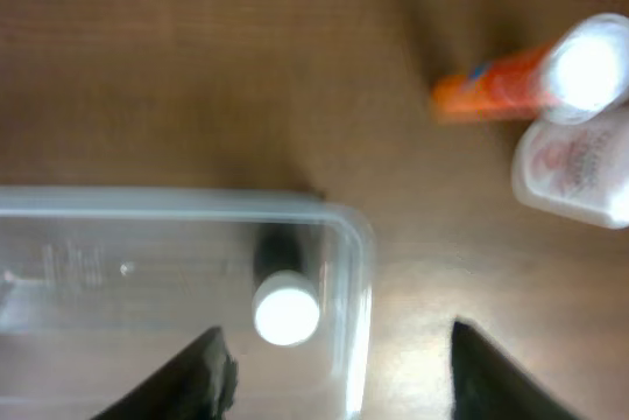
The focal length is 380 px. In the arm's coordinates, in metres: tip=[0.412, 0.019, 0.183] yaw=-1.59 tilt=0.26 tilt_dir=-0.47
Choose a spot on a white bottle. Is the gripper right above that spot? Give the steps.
White bottle: pixel (603, 169)
Going straight down, the gripper lands at: (294, 204)
Error right in the picture ≈ 0.172 m
Error up in the picture ≈ 0.033 m
Picture right, in the arm's axes = (cos(yaw), sin(yaw)) = (cos(-1.59), sin(-1.59)) = (-0.019, -1.000)
Picture up, in the arm's axes = (-sin(yaw), cos(yaw)) = (1.000, -0.019)
Move = error right × picture right + error up × picture up = 0.172 × (-0.019, -1.000) + 0.033 × (1.000, -0.019) = (0.030, -0.173) m
Goal = tip + move = (0.412, 0.019) + (0.030, -0.173) = (0.442, -0.154) m
Distance to move = √(0.030² + (-0.173)²) = 0.176 m
Lined up (within 0.02 m)? 0.176 ≥ 0.02, so no
